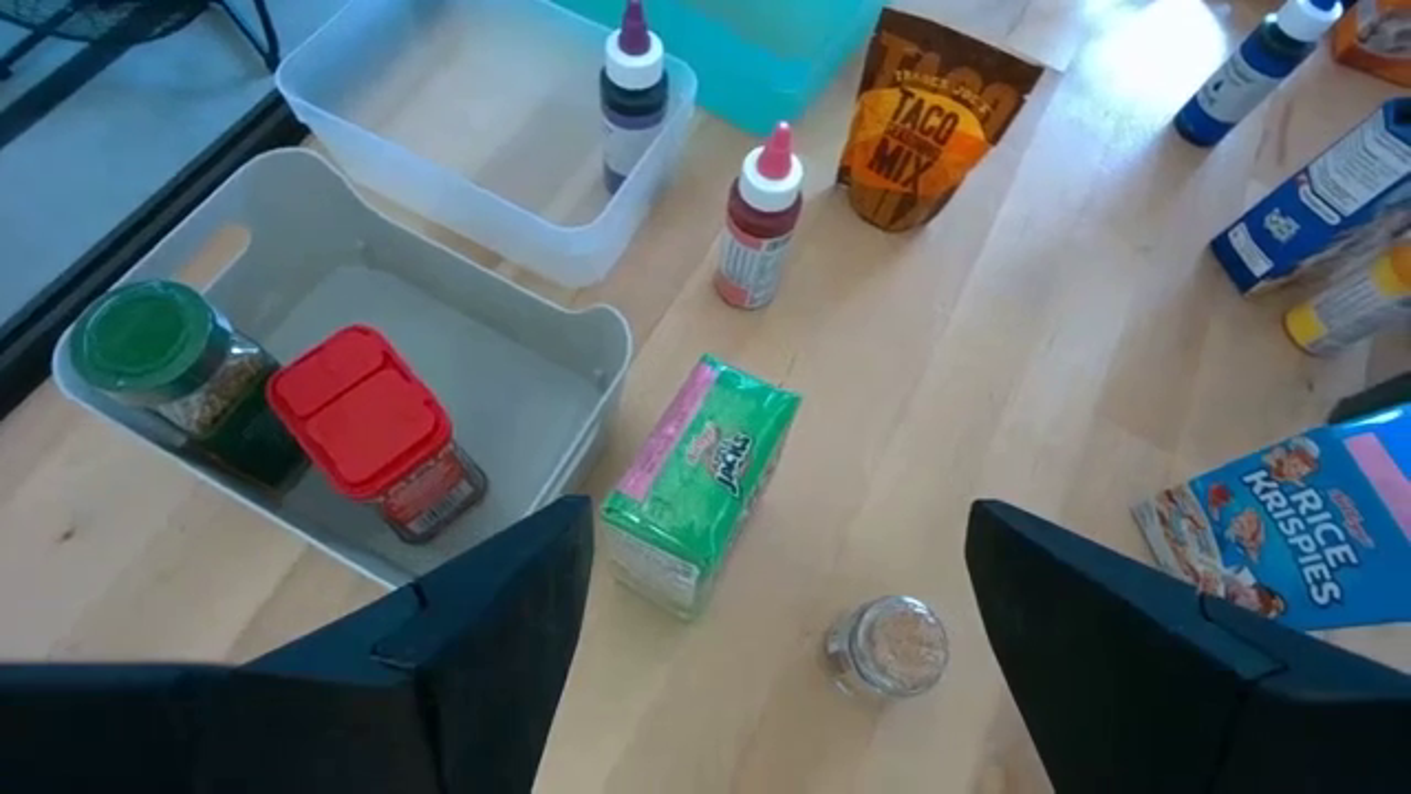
Which side of the red-capped bottle near (766, 190), left or right, should a spoon go if it must sit between the red-capped bottle near (766, 190) and the red-lidded jar in the picture? left
Is the x-value of the red-lidded jar larger than that of the blue-capped bottle near (1275, 47) in the image? no
With image x growing to the right, if the target is the blue-capped bottle near (1275, 47) and the gripper is at the red-capped bottle near (766, 190), is the error (target x minus gripper x) positive or negative? positive
Does the blue-capped bottle near (1275, 47) fail to be nearer the camera than the red-lidded jar? yes
